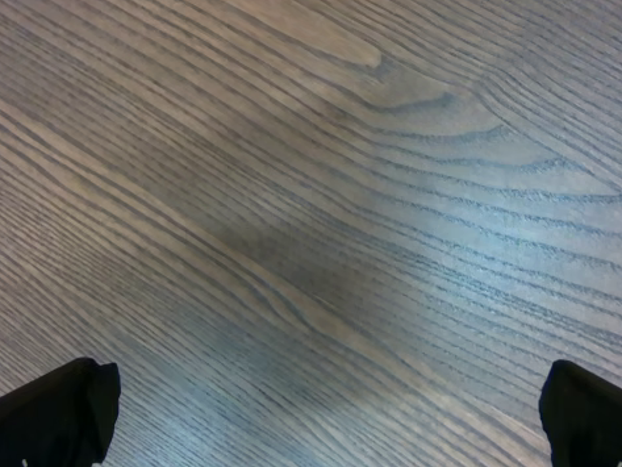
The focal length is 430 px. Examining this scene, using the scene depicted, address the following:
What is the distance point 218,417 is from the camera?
224 millimetres

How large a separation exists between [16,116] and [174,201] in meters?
0.10

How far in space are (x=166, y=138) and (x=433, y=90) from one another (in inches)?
5.41

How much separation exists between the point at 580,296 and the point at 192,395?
0.660ft

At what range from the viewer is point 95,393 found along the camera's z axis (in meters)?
0.09

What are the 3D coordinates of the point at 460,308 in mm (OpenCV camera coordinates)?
(74, 37, 209)

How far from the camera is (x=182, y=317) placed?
224 millimetres

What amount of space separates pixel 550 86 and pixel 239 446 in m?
0.24

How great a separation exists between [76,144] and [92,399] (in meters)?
0.18

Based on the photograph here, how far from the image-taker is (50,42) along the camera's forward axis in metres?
0.23

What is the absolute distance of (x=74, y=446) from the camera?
0.277 ft

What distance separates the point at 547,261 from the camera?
205 mm

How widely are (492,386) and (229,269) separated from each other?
0.14 m

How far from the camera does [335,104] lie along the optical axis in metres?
0.21

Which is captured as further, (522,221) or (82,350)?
(82,350)

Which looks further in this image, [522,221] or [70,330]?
[70,330]

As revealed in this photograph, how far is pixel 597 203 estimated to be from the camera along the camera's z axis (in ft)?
0.66

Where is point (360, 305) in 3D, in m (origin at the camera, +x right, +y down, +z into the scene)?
(0.025, 0.036, 0.214)

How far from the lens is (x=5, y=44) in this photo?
23.1cm

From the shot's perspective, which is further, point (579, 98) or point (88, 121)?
point (88, 121)

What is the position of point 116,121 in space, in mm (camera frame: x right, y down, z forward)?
(-103, -59, 225)
